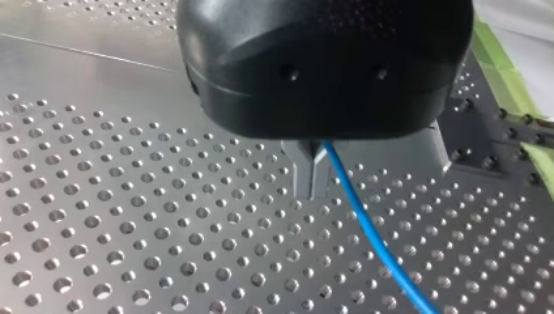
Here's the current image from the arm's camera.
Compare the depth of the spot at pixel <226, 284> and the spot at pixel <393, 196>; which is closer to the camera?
The spot at pixel <226, 284> is closer.
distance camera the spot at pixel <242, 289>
22.5 cm.
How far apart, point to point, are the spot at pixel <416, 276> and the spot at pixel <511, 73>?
About 34.2 cm.
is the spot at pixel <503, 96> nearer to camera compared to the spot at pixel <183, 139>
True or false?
false
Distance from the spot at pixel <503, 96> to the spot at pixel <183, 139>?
It's about 35.1 cm.
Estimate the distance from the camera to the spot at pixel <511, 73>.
Depth: 47.5 cm.
